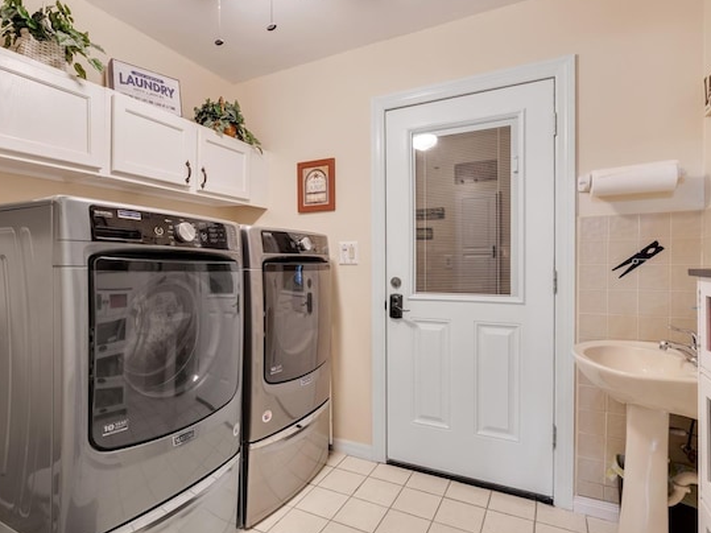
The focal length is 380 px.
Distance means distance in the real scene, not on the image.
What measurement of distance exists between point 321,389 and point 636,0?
2409mm

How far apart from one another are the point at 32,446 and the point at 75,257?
1.92ft

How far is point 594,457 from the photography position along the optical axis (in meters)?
1.81

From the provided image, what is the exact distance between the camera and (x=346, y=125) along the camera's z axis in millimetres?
2385

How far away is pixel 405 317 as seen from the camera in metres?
2.22

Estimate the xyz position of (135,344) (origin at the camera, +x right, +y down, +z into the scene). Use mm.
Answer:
(-693, 246, 1177)

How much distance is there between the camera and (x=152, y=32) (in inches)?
85.9

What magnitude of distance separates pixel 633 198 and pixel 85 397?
222 cm

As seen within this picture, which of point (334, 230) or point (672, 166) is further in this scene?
point (334, 230)

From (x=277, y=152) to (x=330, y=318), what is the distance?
1213 millimetres

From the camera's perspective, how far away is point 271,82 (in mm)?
2653

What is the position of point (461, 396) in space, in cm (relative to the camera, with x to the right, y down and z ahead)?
(57, 71, 208)

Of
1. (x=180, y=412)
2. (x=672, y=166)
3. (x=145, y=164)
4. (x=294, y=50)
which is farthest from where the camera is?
(x=294, y=50)

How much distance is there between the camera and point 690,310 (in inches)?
65.2

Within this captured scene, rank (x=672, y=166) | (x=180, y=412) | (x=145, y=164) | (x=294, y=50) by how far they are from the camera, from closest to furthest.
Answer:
(x=180, y=412) → (x=672, y=166) → (x=145, y=164) → (x=294, y=50)

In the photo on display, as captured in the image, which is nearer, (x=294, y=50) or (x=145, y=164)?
(x=145, y=164)

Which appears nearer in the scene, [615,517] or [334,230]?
[615,517]

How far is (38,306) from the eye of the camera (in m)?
1.06

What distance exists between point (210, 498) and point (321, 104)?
2.21 meters

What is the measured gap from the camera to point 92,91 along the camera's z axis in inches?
64.7

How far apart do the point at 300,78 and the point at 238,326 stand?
178 centimetres

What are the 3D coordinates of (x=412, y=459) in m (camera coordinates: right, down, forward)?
(0.33, 1.12, 2.21)

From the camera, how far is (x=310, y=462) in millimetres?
2056
